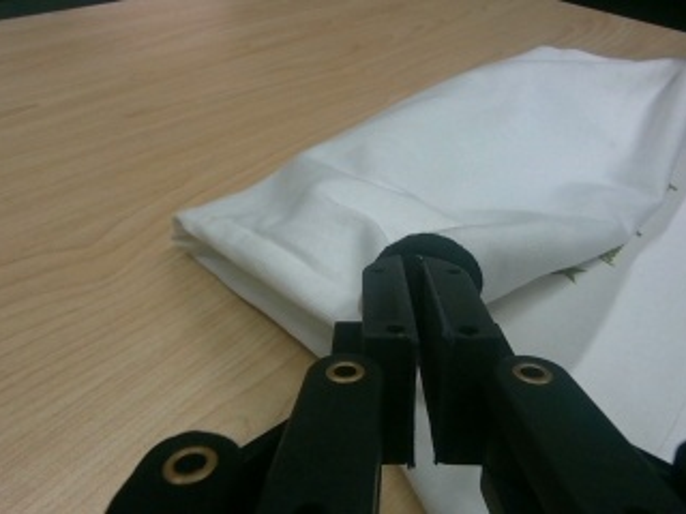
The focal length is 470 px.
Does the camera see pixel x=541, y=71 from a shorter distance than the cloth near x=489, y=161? No.
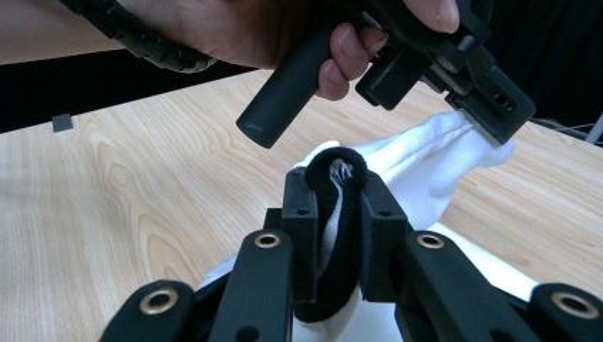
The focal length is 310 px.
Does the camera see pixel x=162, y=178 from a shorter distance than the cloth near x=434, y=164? No.
